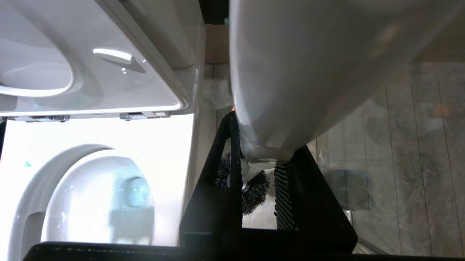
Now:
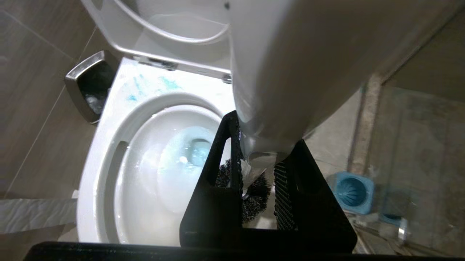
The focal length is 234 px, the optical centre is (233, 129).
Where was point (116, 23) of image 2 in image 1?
out of view
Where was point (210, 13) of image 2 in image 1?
[57, 57]
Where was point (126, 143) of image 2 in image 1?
[41, 213]
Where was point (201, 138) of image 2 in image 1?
[135, 176]
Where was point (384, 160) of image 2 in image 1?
[335, 140]
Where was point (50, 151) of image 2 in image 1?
out of view
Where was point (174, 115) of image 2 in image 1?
[91, 164]
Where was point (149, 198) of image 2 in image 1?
hidden
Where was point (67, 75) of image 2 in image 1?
out of view
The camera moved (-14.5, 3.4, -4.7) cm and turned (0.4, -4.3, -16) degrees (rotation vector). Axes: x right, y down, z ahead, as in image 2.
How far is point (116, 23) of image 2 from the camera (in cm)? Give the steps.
Match in image 1: out of view, so can't triangulate
Depth ≈ 45.0 cm
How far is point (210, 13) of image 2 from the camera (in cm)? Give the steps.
Match in image 1: (57, 57)
Lens distortion: small
Corrected for the turn = (57, 57) rotated by (-0.4, 4.3, 16) degrees = (108, 21)
Parallax in x = 108 − 210 = -102 px
Pixels from centre = 108 − 233 = -125 px
Depth = (focal length × move right − pixels from centre × move ahead) / parallax = (234 × (-14.5) − (-125) × (-4.7)) / (-102) = (-3393 − 587.5) / (-102) = -3980.5 / (-102) = 39.0 cm
